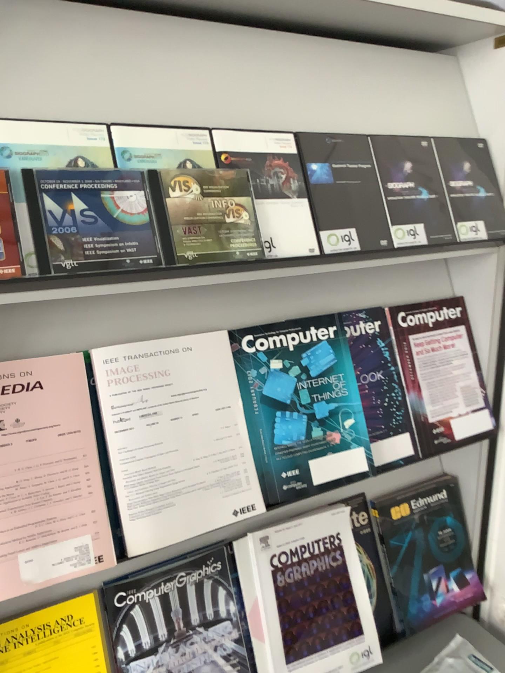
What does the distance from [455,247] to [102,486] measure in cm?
66

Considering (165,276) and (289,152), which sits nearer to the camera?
(165,276)

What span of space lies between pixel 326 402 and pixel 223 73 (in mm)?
518

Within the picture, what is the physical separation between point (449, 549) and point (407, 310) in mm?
511

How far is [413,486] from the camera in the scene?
115 centimetres

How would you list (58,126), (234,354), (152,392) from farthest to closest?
1. (234,354)
2. (152,392)
3. (58,126)

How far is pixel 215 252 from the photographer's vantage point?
0.71 metres

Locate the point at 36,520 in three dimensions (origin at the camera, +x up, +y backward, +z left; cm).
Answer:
(-23, -68, 26)

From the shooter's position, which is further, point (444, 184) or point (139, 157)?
point (444, 184)

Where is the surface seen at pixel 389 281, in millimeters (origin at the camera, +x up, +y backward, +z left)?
(89, -1045, -258)

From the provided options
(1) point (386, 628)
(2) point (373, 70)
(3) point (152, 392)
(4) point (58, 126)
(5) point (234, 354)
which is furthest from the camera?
(1) point (386, 628)

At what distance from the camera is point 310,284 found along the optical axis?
0.96 metres

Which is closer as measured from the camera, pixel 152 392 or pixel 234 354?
pixel 152 392

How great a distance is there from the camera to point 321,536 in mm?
1015

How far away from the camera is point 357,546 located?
42.5 inches

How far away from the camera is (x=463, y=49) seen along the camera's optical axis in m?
1.01

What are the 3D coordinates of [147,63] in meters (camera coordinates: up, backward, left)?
(0.35, -0.74, 0.14)

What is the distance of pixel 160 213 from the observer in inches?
27.0

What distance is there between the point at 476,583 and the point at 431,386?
1.58 ft

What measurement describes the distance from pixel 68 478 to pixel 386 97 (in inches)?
30.6

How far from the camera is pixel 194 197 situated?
2.33ft

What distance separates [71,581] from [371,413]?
54cm

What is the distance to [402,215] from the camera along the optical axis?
878 mm
